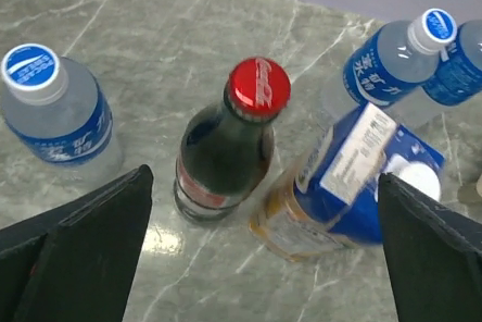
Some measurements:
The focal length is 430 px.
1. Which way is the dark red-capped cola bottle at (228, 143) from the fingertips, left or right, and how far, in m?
Roughly 0.022m to the left.
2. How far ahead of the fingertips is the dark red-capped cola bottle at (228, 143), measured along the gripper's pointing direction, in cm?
Roughly 5.4cm ahead of the tips.
